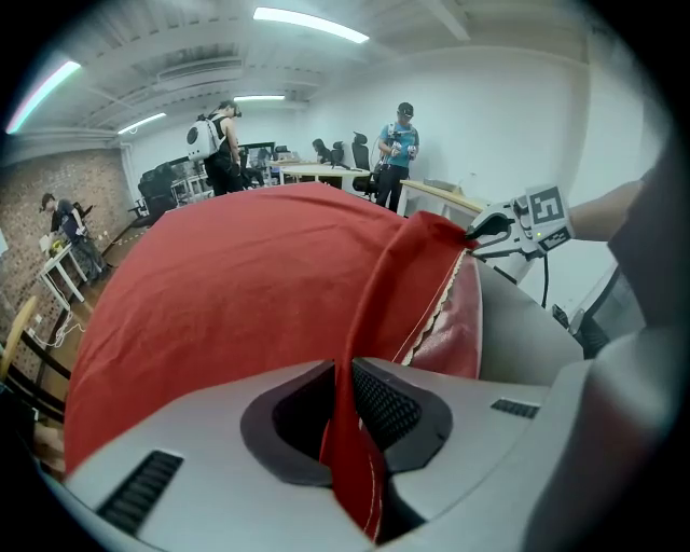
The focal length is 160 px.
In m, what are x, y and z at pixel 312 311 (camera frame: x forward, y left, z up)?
(0.187, 0.039, -0.044)

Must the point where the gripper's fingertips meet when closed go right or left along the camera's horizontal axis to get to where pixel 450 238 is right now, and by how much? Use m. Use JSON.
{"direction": "right", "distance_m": 0.193}

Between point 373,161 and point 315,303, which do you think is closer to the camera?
point 315,303

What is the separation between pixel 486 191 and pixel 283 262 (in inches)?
87.37

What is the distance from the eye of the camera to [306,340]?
15.9cm

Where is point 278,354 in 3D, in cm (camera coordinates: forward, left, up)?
(14.5, 6.6, -7.9)

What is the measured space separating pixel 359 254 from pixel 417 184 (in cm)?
128.3

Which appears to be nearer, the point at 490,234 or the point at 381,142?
the point at 490,234

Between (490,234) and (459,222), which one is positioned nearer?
(490,234)

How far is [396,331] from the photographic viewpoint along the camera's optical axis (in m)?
0.149

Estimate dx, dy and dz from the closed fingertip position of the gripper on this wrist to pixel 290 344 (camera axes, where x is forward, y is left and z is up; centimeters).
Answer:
(4.4, 6.4, -1.9)

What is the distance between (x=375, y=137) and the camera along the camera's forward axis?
88.72 inches

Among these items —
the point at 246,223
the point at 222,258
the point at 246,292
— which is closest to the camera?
the point at 246,292

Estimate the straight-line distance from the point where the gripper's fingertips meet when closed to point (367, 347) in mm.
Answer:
32

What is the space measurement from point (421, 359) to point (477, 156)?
7.519 feet

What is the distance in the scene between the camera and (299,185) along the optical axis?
0.689 meters

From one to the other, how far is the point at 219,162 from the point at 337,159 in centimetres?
248.6

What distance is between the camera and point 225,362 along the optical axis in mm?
129

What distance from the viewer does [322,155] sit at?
9.366ft

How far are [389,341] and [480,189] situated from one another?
2.227 m

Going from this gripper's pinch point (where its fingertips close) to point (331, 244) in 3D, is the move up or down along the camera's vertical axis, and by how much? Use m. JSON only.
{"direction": "up", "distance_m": 0.110}

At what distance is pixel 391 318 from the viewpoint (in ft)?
0.509

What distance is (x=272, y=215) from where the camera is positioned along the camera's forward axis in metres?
0.403

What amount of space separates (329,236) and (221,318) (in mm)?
236

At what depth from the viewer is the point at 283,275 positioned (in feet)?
0.750

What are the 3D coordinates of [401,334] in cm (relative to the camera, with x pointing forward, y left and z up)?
(14.7, -5.4, -5.9)

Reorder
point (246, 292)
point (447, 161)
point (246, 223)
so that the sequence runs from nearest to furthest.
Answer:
1. point (246, 292)
2. point (246, 223)
3. point (447, 161)
